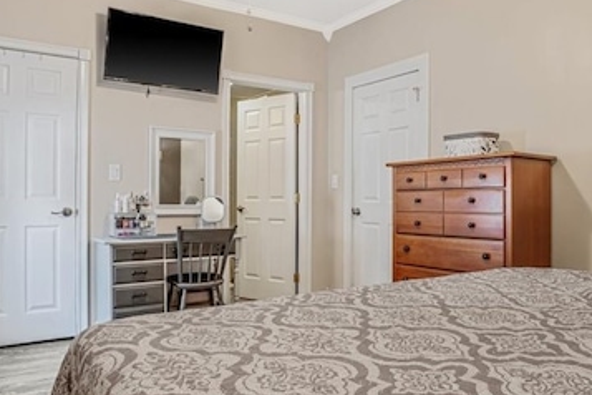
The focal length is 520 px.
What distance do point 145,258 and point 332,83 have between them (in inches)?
92.1

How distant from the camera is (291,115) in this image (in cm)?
492

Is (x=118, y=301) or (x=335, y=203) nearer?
(x=118, y=301)

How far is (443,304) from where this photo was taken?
49.7 inches

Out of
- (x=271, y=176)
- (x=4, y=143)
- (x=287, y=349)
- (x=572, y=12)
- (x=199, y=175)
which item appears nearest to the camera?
(x=287, y=349)

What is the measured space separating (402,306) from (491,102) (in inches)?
98.4

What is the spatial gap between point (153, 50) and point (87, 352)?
3374 millimetres

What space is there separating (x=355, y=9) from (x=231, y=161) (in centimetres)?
216

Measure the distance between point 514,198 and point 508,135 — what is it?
73 cm

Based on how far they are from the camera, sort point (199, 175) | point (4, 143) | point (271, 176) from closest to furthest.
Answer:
point (4, 143), point (199, 175), point (271, 176)

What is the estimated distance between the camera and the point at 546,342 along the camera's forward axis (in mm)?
928

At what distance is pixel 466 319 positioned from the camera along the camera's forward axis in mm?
1114

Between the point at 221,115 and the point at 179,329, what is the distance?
11.3 feet

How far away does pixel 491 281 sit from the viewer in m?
1.57

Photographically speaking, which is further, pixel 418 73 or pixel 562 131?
pixel 418 73

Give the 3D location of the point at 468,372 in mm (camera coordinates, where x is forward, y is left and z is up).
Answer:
(784, -267, -270)

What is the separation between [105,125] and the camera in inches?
155

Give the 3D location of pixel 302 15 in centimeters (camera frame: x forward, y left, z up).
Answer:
(465, -7, 162)

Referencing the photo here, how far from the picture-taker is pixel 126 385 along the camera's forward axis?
81 cm

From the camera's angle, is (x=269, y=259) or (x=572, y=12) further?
(x=269, y=259)

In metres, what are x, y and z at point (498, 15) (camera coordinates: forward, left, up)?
(3.31, -1.32, 1.18)

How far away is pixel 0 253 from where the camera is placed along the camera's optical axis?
3613mm

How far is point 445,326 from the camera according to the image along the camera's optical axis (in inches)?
41.8
